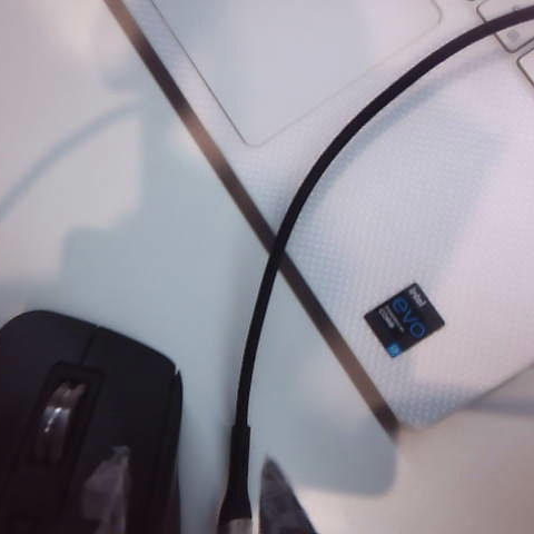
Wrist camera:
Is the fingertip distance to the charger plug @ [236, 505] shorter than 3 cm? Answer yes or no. no
